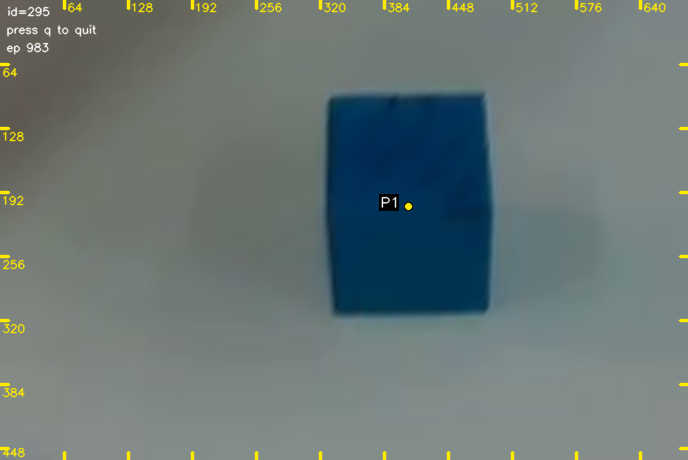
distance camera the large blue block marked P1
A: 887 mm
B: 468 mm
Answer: B
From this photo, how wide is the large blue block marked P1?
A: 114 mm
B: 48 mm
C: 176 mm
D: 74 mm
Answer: B
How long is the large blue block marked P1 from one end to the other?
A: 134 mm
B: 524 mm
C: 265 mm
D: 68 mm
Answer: D
